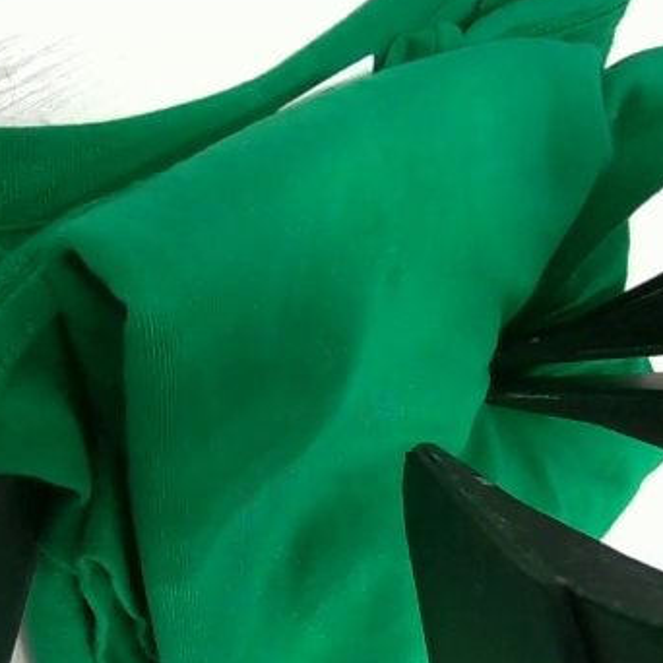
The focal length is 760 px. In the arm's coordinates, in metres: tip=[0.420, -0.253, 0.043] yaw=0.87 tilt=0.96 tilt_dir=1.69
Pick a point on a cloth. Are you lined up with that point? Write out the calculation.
Cloth: pixel (200, 315)
Spot straight below the gripper: (218, 456)
Error right in the picture ≈ -0.013 m
Error up in the picture ≈ 0.031 m
Picture right, in the arm's axes = (cos(yaw), sin(yaw)) = (cos(0.87), sin(0.87)) = (0.645, 0.764)
Picture up, in the arm's axes = (-sin(yaw), cos(yaw)) = (-0.764, 0.645)
Move = error right × picture right + error up × picture up = -0.013 × (0.645, 0.764) + 0.031 × (-0.764, 0.645) = (-0.032, 0.010) m
Target = tip + move = (0.420, -0.253) + (-0.032, 0.010) = (0.388, -0.243) m
Distance to move = √((-0.032)² + 0.010²) = 0.034 m
Lined up (within 0.02 m)? 0.034 ≥ 0.02, so no
